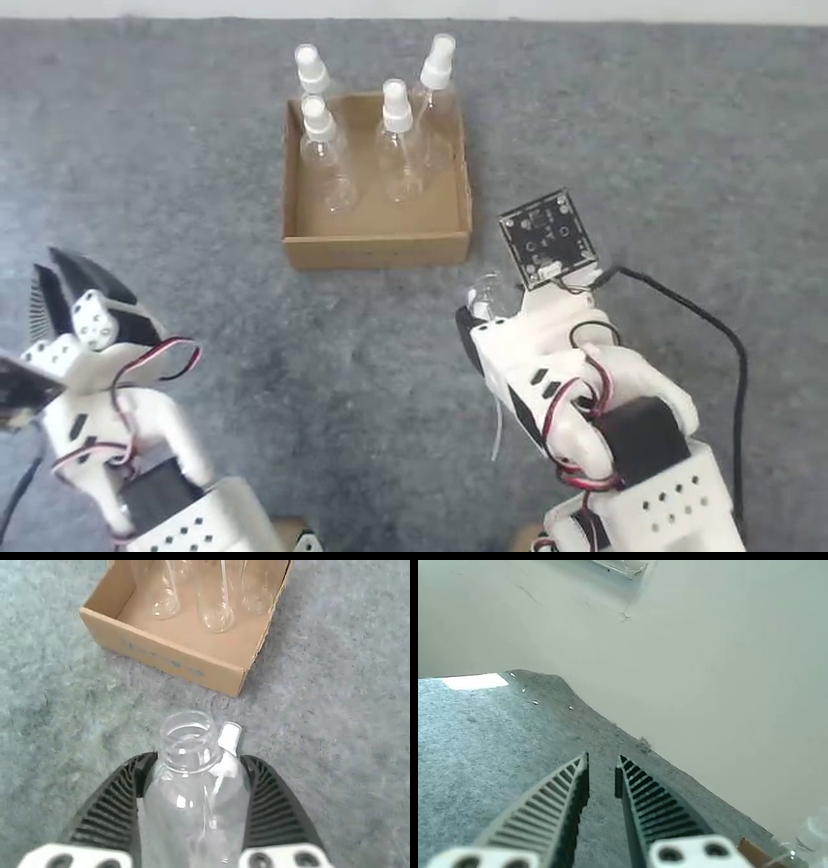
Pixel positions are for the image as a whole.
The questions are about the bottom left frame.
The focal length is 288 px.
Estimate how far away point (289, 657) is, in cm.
30.3
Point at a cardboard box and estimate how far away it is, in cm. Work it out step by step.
Position in the image: (172, 665)
Opposite edges: (107, 571), (267, 630)
Size in the image = √((267 - 107)² + (630 - 571)²) = 171 px
Real size ≈ 16.5 cm
Distance = focal length × real size / size in the image = 288 × 16.5 / 171 = 27.8 cm
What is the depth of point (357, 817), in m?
0.24
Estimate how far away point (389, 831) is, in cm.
23.5
